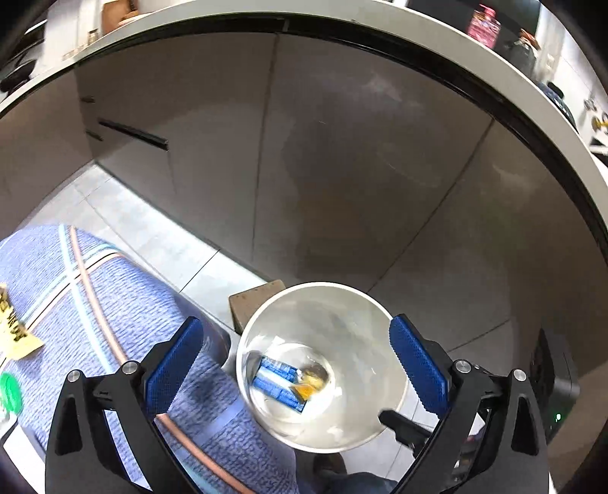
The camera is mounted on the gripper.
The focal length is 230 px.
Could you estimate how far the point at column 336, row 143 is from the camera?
344 millimeters

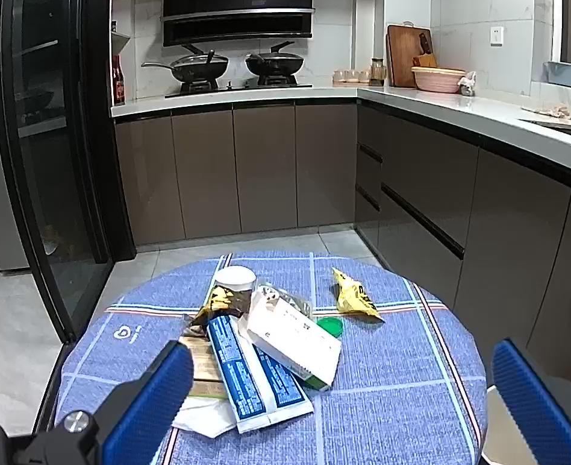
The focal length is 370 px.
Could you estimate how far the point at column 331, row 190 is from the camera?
1994 millimeters

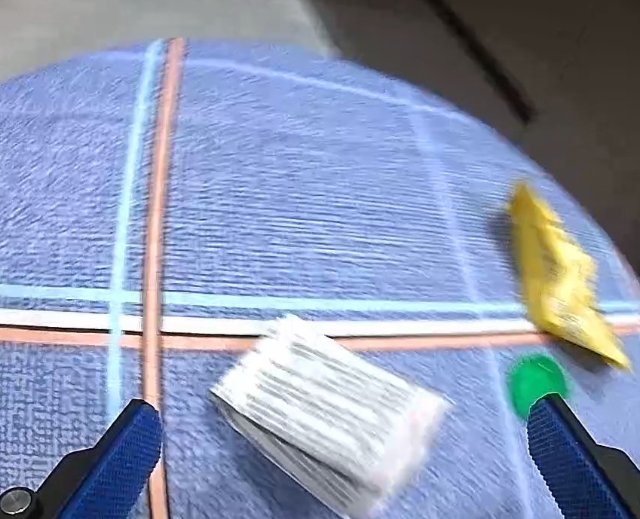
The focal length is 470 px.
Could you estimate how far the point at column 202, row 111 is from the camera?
232 millimeters

